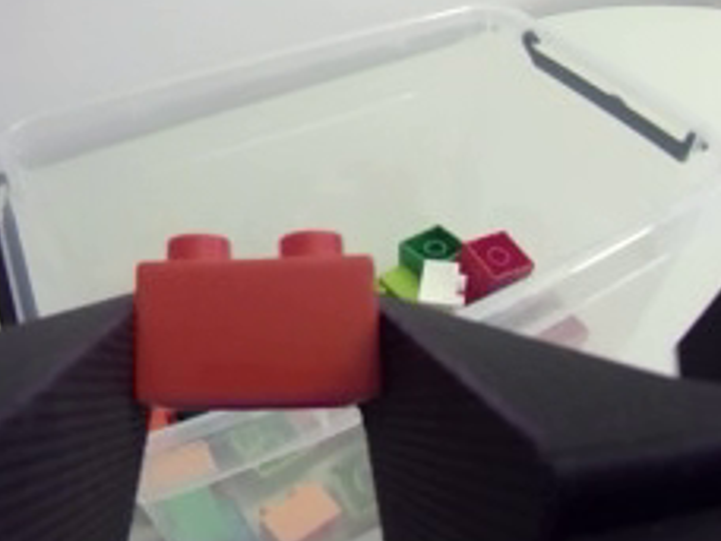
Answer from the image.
<question>The container at <219, 121> — depth?</question>
<answer>32.7 centimetres.</answer>
<question>What's the depth to the red brick at <257, 314>?</question>
<answer>9.7 centimetres.</answer>
<question>The surface at <649, 343> and the surface at <403, 52>: which one is nearer to the camera?</question>
<answer>The surface at <403, 52>.</answer>
<question>Work out which of the surface at <602, 346> and the surface at <336, 359> is closer to the camera.</question>
<answer>The surface at <336, 359>.</answer>
<question>How far into the scene is the surface at <90, 362>, counting from the camera?</question>
<answer>7.3 centimetres.</answer>
